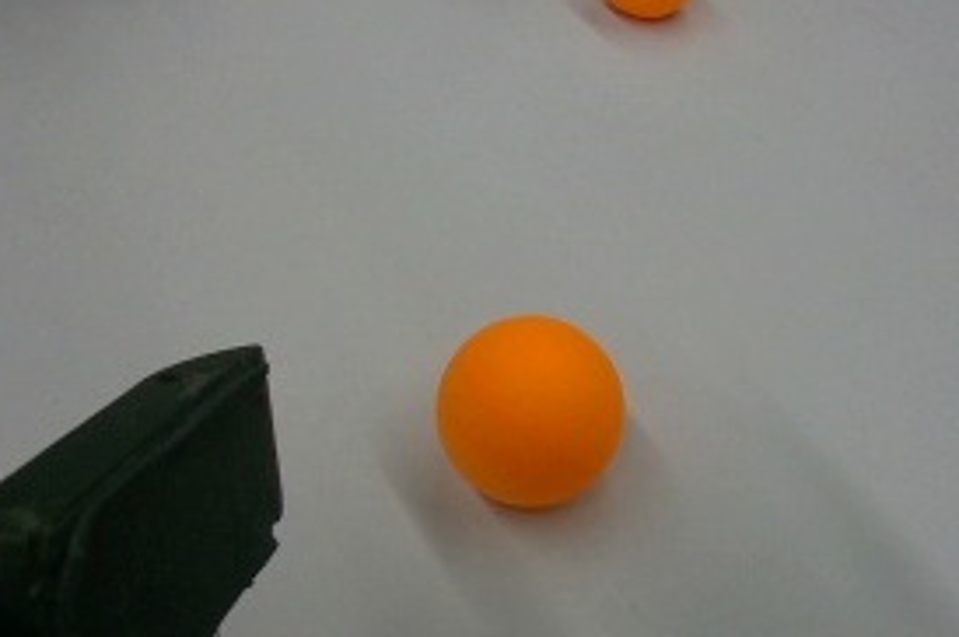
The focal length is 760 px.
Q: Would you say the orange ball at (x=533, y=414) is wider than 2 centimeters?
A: yep
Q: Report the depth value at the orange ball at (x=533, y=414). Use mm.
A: 146 millimeters from the camera.
